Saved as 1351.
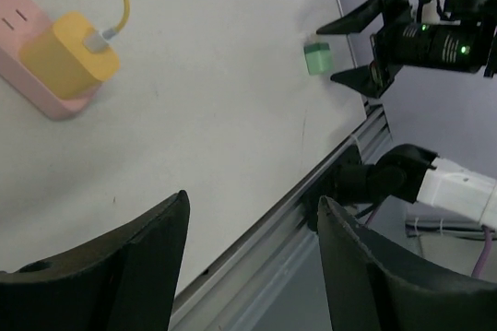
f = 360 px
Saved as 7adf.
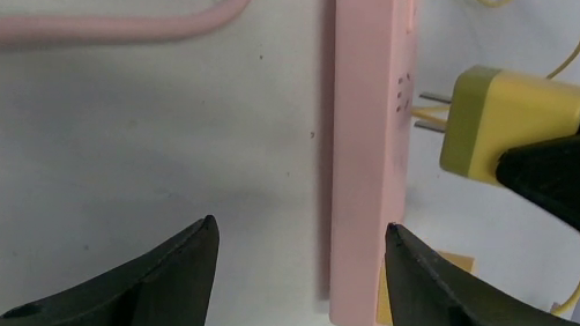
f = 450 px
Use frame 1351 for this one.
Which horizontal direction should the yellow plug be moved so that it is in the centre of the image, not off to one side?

right

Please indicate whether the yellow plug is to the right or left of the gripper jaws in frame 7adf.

right

